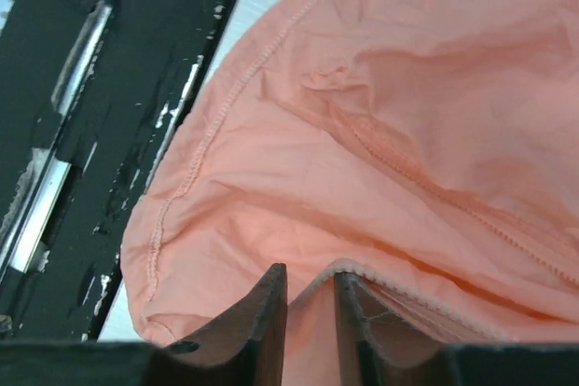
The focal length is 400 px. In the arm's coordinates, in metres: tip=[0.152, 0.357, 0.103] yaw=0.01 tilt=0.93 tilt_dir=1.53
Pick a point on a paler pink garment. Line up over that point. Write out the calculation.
Paler pink garment: at (446, 146)
Where the gripper would land: (301, 259)
Gap right in the picture ≈ 0.079 m
Gap up in the picture ≈ 0.063 m
Picture right, in the arm's axes = (cos(yaw), sin(yaw)) = (cos(0.01), sin(0.01)) = (1.000, 0.010)
Picture up, in the arm's axes = (-sin(yaw), cos(yaw)) = (-0.010, 1.000)
Move = gap right × picture right + gap up × picture up = 0.079 × (1.000, 0.010) + 0.063 × (-0.010, 1.000) = (0.078, 0.064) m
Target = tip + move = (0.152, 0.357) + (0.078, 0.064) = (0.230, 0.421) m
Distance to move = √(0.078² + 0.064²) = 0.101 m
Lined up already (within 0.02 m)? 0.101 ≥ 0.02, so no
